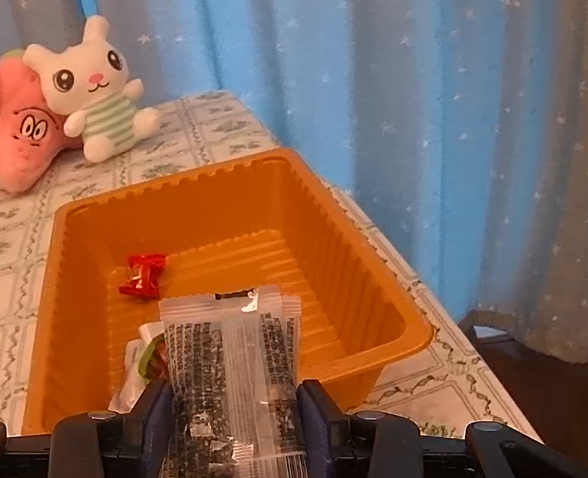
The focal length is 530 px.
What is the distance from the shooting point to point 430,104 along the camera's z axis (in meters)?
0.928

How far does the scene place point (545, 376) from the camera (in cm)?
121.9

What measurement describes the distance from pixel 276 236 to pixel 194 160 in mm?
205

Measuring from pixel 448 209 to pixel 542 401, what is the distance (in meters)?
0.530

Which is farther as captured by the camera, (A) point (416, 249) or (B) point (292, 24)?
(A) point (416, 249)

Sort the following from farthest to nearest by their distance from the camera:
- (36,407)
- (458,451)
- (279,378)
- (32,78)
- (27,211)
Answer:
1. (32,78)
2. (27,211)
3. (36,407)
4. (279,378)
5. (458,451)

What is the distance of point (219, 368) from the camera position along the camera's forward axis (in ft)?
0.469

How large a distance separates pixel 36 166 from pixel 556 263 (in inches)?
42.30

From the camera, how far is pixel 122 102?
2.179 feet

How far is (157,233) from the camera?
463 millimetres

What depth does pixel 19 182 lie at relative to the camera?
2.006ft

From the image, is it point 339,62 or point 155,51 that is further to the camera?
point 339,62

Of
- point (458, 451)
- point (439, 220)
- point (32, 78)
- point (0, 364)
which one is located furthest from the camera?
point (439, 220)

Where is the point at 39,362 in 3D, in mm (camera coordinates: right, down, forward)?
(-145, 70, 278)

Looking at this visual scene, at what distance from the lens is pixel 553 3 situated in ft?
2.846

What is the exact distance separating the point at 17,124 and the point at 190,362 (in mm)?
630

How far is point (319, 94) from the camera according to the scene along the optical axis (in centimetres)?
95.7

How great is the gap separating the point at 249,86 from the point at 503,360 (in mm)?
914

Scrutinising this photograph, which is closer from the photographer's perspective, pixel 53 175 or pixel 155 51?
pixel 53 175

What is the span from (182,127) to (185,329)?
2.082 feet

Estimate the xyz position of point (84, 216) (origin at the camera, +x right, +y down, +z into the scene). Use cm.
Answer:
(-18.0, -2.0, 44.1)

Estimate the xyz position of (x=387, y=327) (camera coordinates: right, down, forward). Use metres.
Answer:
(0.053, 0.048, 0.294)

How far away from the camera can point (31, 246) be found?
51.1cm
